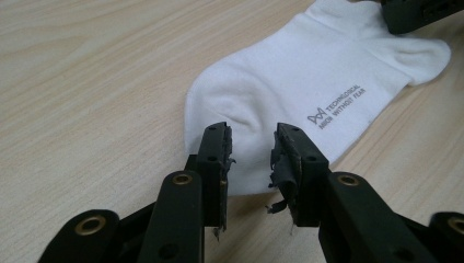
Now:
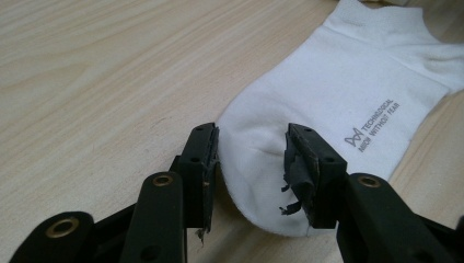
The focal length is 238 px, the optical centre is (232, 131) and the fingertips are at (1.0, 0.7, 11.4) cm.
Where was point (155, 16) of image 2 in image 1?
out of view
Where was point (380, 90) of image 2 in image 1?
[349, 76]
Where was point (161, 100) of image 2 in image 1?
[155, 72]
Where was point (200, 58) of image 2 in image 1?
[194, 37]
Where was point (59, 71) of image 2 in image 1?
[60, 42]
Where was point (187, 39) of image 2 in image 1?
[183, 20]
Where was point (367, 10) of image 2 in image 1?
[346, 3]
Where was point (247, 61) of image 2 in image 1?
[238, 42]
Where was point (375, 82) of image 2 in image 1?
[346, 69]
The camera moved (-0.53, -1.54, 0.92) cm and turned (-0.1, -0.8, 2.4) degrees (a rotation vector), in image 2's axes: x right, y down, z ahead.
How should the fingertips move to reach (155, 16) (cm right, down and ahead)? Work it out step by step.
In image 1: out of view, so can't triangulate
Estimated depth ≈ 15.7 cm
Right of the camera = (x − centre x) × depth ÷ focal length = (155 − 232) × 15.7 ÷ 238 = -5.1 cm
Down from the camera = (y − centre y) × depth ÷ focal length = (16 − 131) × 15.7 ÷ 238 = -7.6 cm
From the fingertips = (right, down, depth) − fingertips = (-5.1, -7.6, 15.7) − (1.0, 0.7, 11.4) = (-6.1, -8.3, 4.3) cm
Between the fingers? no
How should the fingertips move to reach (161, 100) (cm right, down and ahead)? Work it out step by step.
In image 1: (155, 72)
Lens distortion: small
Without the rotation = (155, 72) rotated by (0.1, 0.8, -2.4) degrees = (156, 75)
Disparity in y = 75 − 100 = -25 px
Pixels from centre = 75 − 131 = -56 px
Depth = (focal length × move down − pixels from centre × move ahead) ÷ disparity = (238 × (-1.54) − (-56) × 0.92) ÷ (-25) = (-366.52 − (-51.52)) ÷ (-25) = -315 ÷ (-25) = 12.6 cm
Right of the camera = (x − centre x) × depth ÷ focal length = (161 − 232) × 12.6 ÷ 238 = -3.8 cm
Down from the camera = (y − centre y) × depth ÷ focal length = (100 − 131) × 12.6 ÷ 238 = -1.6 cm
From the fingertips = (right, down, depth) − fingertips = (-3.8, -1.6, 12.6) − (1.0, 0.7, 11.4) = (-4.8, -2.3, 1.2) cm
Between the fingers? no
